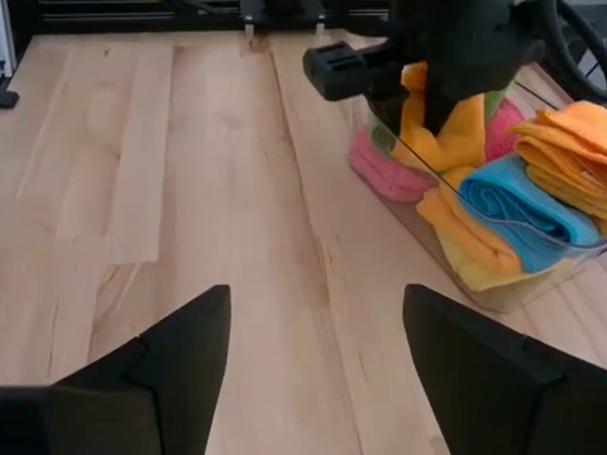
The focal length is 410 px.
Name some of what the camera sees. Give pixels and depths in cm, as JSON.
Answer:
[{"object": "yellow towel", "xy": [455, 132], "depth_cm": 33.0}]

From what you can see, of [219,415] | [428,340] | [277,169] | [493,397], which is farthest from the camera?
[277,169]

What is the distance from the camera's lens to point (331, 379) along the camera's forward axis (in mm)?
298

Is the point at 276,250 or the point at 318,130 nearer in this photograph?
the point at 276,250

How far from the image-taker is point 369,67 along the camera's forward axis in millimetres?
308

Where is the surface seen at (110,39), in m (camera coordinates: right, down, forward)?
(-0.279, -0.272, 0.582)

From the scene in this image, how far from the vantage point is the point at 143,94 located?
0.502 m

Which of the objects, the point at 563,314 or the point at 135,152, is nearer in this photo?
the point at 563,314

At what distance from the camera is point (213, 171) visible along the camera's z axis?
16.68 inches

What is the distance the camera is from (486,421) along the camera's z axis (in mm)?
73

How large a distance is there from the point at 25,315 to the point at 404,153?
330mm

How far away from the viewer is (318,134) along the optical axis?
47.5cm

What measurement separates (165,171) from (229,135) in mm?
86

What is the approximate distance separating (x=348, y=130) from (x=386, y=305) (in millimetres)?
227

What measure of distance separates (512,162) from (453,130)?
50 mm

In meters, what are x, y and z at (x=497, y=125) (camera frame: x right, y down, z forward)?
(0.158, -0.083, 0.340)

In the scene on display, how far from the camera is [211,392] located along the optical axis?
8.7 centimetres

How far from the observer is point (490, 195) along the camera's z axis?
0.999 ft
